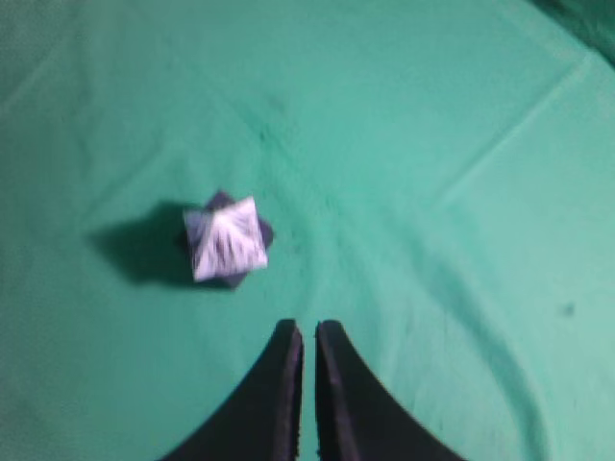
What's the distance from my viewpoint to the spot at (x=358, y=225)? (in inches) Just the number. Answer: 18.5
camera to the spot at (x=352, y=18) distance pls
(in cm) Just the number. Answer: 55.1
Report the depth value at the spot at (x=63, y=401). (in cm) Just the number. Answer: 40.5
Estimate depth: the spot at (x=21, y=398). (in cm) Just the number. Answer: 40.4
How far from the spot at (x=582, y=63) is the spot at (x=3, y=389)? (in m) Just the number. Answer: 0.668
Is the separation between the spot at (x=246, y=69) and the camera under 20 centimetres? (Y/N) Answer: N
